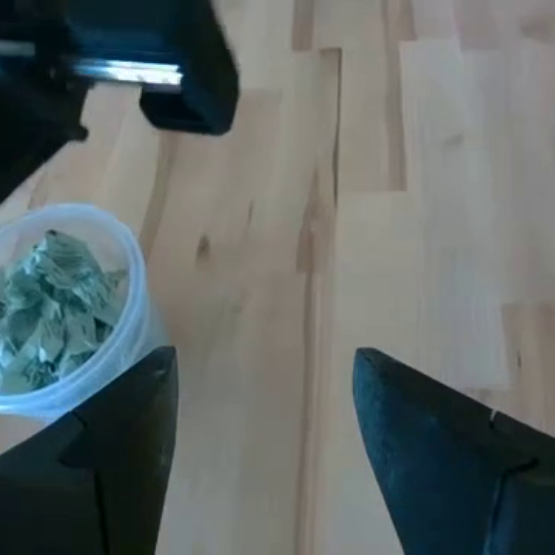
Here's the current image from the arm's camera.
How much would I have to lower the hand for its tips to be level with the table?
15.4 cm
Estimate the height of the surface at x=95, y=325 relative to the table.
6.7 cm
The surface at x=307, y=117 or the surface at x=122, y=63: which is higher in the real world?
The surface at x=122, y=63
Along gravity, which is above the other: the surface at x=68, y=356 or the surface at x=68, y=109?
The surface at x=68, y=109
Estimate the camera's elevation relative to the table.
25.7 cm
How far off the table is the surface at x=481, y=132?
0.0 cm
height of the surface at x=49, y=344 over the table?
7.0 cm
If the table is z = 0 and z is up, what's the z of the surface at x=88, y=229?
7.8 cm
